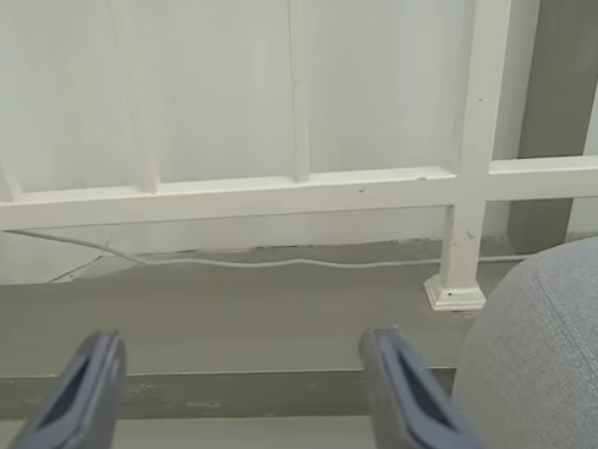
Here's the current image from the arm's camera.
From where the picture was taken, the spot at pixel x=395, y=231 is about 104 cm away.
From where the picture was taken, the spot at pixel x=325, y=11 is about 92 cm away.
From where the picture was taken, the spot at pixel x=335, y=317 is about 83 cm away.
